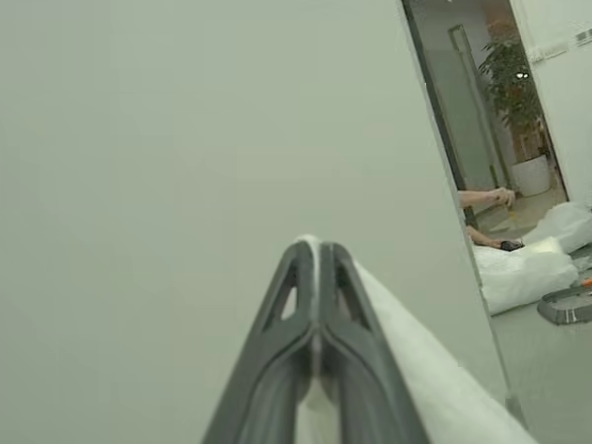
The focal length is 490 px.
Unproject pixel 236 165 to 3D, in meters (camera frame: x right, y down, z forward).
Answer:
(-0.082, -0.077, 0.665)

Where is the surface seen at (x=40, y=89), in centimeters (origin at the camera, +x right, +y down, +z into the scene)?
(-26.6, -13.8, 50.3)

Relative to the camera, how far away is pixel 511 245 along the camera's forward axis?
2379mm

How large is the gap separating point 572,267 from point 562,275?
7.6 cm

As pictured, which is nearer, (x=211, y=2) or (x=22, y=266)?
(x=22, y=266)

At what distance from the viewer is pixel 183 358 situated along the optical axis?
0.56m

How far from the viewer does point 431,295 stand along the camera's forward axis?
0.93 m

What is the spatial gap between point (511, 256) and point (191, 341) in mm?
1966

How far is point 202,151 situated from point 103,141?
0.13 metres

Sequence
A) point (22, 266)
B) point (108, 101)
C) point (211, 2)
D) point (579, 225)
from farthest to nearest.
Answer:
point (579, 225) > point (211, 2) > point (108, 101) > point (22, 266)

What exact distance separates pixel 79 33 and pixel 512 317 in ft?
6.68

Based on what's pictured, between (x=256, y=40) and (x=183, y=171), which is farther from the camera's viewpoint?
(x=256, y=40)

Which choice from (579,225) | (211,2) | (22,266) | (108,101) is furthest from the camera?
(579,225)

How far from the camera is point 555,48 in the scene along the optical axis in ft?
11.23

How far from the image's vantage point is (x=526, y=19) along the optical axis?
11.468 ft

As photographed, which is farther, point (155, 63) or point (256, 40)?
point (256, 40)

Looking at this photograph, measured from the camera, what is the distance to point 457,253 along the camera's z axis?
3.377ft

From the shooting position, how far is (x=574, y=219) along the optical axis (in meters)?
2.58

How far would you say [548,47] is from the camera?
3.45 m

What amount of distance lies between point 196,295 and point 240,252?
8.8cm

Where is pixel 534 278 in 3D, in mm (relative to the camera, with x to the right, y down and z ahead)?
(1072, 257, 2139)

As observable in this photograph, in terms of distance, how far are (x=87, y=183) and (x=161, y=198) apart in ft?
0.29

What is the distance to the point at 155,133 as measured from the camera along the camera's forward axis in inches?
23.13
